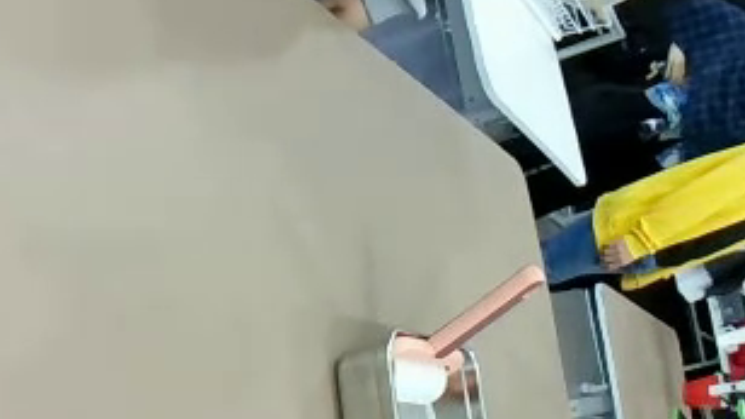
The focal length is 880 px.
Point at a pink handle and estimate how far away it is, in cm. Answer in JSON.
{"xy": [526, 277], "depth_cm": 69.2}
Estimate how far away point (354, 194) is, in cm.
80.0
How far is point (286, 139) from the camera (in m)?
0.721
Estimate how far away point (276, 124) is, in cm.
71.5
